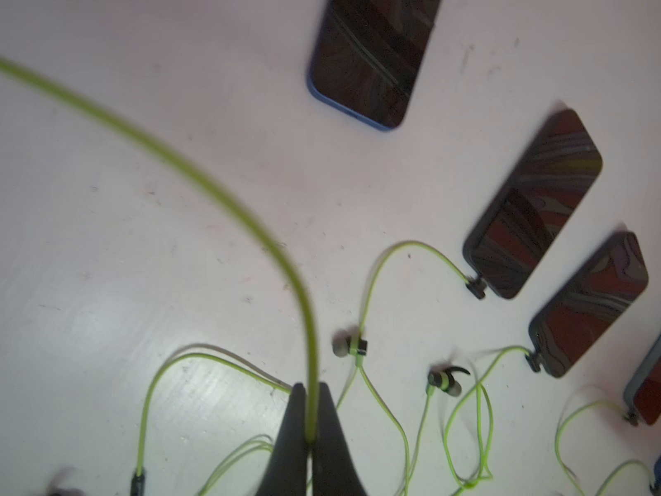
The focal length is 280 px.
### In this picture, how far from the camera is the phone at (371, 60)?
I'd say 17.6 cm.

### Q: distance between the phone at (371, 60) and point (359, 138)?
Roughly 4.4 cm.

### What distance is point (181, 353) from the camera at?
The depth is 16.3 cm.

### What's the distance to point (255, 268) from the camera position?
About 17.4 cm.

